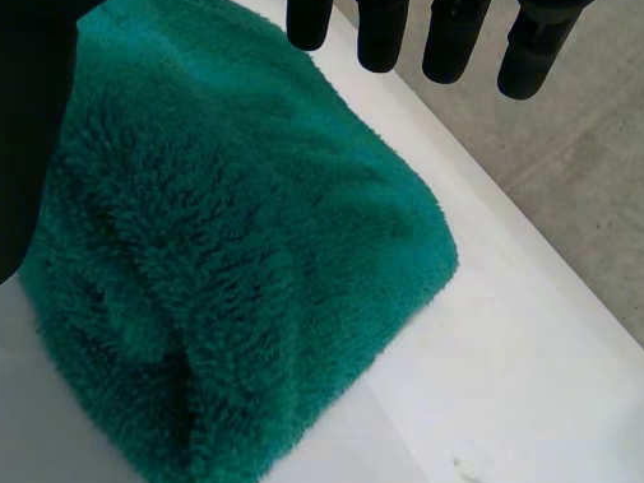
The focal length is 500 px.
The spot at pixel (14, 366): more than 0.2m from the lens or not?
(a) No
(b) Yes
a

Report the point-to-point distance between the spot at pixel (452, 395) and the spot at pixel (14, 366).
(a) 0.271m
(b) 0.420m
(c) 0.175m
c

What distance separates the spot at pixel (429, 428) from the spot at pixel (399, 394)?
0.017m

